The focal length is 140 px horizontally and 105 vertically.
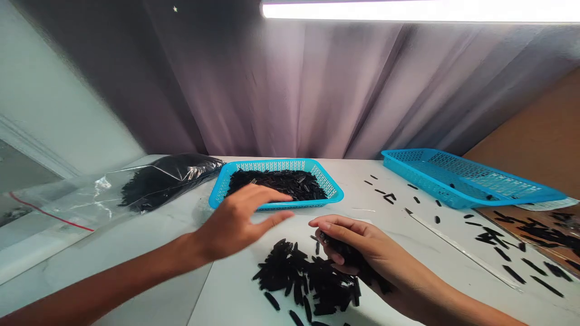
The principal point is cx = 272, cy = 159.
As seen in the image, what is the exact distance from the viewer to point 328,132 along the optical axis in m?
0.47

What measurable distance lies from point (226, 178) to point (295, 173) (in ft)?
0.65

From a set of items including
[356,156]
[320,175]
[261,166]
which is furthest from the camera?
[356,156]

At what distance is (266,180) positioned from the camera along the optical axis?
1.234 ft

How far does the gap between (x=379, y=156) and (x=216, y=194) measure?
57.4 cm

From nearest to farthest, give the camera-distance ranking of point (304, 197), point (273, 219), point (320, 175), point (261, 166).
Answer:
point (273, 219) → point (304, 197) → point (320, 175) → point (261, 166)

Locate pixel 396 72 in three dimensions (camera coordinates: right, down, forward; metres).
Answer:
(0.303, -0.283, 0.345)

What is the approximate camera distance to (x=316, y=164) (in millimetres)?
420

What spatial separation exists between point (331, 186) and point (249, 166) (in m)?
0.24

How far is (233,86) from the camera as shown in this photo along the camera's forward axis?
432 mm

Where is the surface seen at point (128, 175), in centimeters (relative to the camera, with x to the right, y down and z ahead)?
(-38.9, 5.4, 38.0)

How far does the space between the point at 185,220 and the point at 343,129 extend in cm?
53.7

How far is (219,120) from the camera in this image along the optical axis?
507 mm

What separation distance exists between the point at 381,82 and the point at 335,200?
0.41 metres

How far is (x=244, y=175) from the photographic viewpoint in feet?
1.36

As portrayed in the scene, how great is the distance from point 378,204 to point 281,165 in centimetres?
27.5

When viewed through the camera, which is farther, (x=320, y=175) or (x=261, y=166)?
(x=261, y=166)

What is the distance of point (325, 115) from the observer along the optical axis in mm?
441

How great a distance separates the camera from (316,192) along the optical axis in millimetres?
340

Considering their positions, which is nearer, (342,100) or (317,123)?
(342,100)

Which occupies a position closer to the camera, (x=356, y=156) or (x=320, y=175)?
(x=320, y=175)

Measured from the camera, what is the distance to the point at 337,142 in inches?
19.56

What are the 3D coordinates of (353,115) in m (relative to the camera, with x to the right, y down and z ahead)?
(0.235, -0.174, 0.413)
